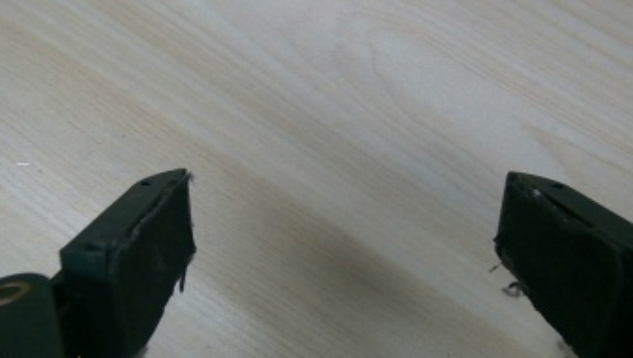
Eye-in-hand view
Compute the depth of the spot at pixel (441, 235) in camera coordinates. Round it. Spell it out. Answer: six inches
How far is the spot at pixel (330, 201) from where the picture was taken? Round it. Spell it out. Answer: six inches
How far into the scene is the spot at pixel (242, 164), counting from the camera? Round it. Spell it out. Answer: six inches
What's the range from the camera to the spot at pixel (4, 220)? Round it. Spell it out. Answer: six inches
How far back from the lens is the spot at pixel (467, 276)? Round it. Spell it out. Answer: six inches
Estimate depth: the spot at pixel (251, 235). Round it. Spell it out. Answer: six inches
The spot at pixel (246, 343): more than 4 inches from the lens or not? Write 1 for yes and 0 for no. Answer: 1
